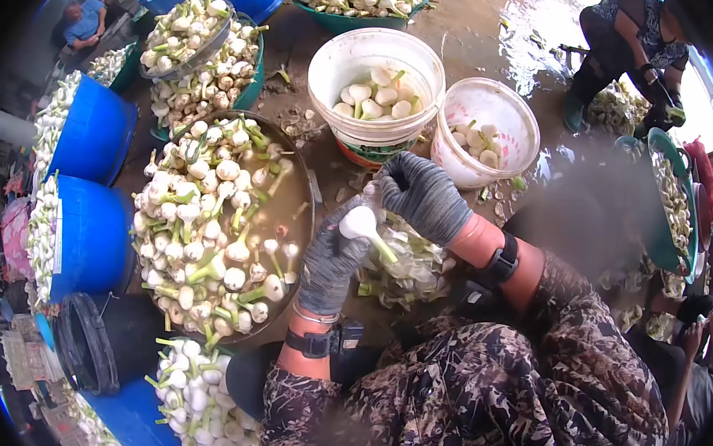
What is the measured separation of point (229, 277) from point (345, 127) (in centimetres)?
42.5

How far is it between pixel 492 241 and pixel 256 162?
561 mm

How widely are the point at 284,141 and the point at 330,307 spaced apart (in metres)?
0.431

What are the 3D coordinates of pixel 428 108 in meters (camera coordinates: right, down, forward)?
(0.138, -0.222, 0.447)

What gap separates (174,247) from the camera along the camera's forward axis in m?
0.487

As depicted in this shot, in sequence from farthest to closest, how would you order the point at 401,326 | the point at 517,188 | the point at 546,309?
the point at 517,188
the point at 401,326
the point at 546,309

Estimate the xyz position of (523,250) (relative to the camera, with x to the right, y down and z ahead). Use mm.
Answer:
(202, 30, 263)

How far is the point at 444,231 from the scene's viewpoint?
0.891 ft

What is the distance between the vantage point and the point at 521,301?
26.8 cm

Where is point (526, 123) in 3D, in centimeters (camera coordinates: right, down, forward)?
(43.9, -26.6, 52.3)

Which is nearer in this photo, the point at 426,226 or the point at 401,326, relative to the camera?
the point at 426,226

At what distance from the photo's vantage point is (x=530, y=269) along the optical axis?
0.829 ft

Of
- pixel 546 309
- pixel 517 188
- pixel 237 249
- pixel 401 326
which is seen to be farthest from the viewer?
pixel 517 188

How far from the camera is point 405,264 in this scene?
64.8cm

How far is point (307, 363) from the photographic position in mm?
297

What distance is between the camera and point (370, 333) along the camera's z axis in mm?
713

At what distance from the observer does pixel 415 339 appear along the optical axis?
0.371 metres

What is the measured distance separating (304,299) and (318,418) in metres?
0.177

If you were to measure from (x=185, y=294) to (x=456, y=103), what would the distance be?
0.857 meters

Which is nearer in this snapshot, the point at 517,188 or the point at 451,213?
the point at 451,213

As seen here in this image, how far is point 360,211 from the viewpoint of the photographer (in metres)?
0.302

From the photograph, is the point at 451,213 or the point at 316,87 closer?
the point at 451,213

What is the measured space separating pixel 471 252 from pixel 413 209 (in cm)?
8.1
